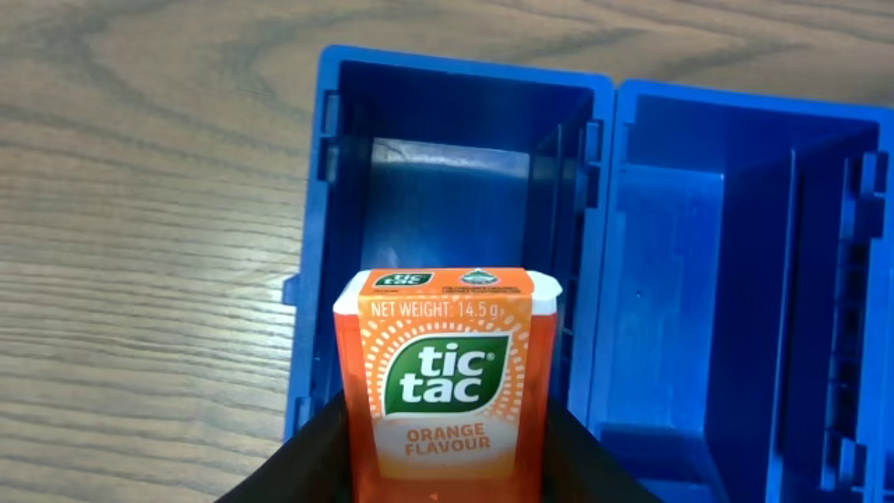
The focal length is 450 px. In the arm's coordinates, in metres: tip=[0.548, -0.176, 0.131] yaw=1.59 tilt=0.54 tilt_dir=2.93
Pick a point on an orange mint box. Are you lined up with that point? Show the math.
Orange mint box: pixel (450, 377)
Where the gripper would land: (438, 420)
Gap right in the picture ≈ 0.000 m
Gap up in the picture ≈ 0.013 m
Picture right, in the arm's axes = (cos(yaw), sin(yaw)) = (cos(1.59), sin(1.59)) = (-0.019, 1.000)
Picture up, in the arm's axes = (-sin(yaw), cos(yaw)) = (-1.000, -0.019)
Move = gap right * picture right + gap up * picture up = 0.000 * (-0.019, 1.000) + 0.013 * (-1.000, -0.019) = (-0.013, 0.000) m
New position = tip + move = (0.548, -0.176) + (-0.013, 0.000) = (0.535, -0.176) m
Length of the move = sqrt((-0.013)^2 + 0.000^2) = 0.013 m
Lined up (within 0.02 m)? 0.013 < 0.02, so yes
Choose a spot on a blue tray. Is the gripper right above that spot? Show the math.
Blue tray: pixel (461, 66)
Where the gripper would land: (438, 420)
Gap right in the picture ≈ 0.009 m
Gap up in the picture ≈ 0.099 m
Picture right, in the arm's axes = (cos(yaw), sin(yaw)) = (cos(1.59), sin(1.59)) = (-0.019, 1.000)
Picture up, in the arm's axes = (-sin(yaw), cos(yaw)) = (-1.000, -0.019)
Move = gap right * picture right + gap up * picture up = 0.009 * (-0.019, 1.000) + 0.099 * (-1.000, -0.019) = (-0.099, 0.007) m
New position = tip + move = (0.548, -0.176) + (-0.099, 0.007) = (0.449, -0.169) m
Length of the move = sqrt((-0.099)^2 + 0.007^2) = 0.099 m
Lined up (within 0.02 m)? 0.099 >= 0.02, so no
